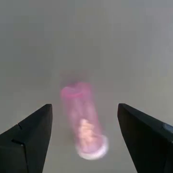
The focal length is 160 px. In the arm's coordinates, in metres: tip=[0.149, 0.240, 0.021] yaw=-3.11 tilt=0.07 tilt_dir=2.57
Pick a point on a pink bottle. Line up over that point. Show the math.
Pink bottle: pixel (83, 119)
Where the gripper would land: (85, 98)
Error right in the picture ~ -0.002 m
Error up in the picture ~ -0.017 m
Picture right, in the arm's axes = (cos(yaw), sin(yaw)) = (cos(-3.11), sin(-3.11)) = (-1.000, -0.032)
Picture up, in the arm's axes = (-sin(yaw), cos(yaw)) = (0.032, -1.000)
Move = error right * picture right + error up * picture up = -0.002 * (-1.000, -0.032) + (-0.017) * (0.032, -1.000) = (0.001, 0.017) m
New position = tip + move = (0.149, 0.240) + (0.001, 0.017) = (0.150, 0.257) m
Length of the move = sqrt(0.001**2 + 0.017**2) = 0.017 m
Lined up before moving (within 0.02 m)? 0.017 < 0.02, so yes
